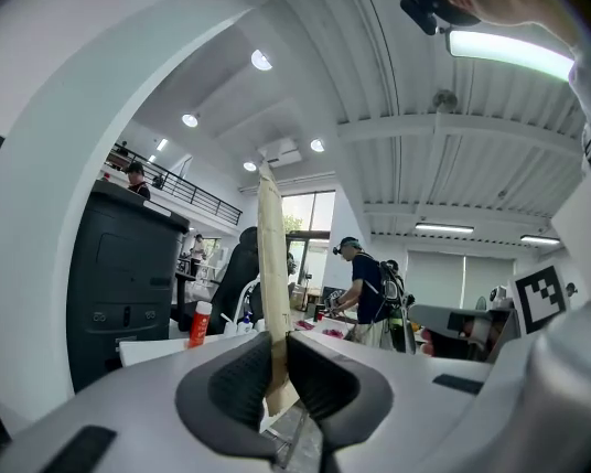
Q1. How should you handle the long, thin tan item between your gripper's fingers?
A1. Keep a steady grip on it and move slowly so that its long upper end doesn't swing into anything.

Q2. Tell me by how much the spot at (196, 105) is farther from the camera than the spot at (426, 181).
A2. approximately 1.74m

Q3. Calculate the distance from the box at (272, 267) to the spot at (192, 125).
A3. approximately 6.02m

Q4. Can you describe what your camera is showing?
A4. It shows a bright, white indoor workspace seen past two black gripper fingers with a long tan item upright between them, while a person wearing headgear and a backpack works at a table beyond.

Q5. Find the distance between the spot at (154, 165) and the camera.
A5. approximately 4.05m

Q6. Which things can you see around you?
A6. I can see a large dark case, a red bottle with a white cap, a black chair, a long tan item, some people, a railing, ceiling lights and a black-and-white square marker.

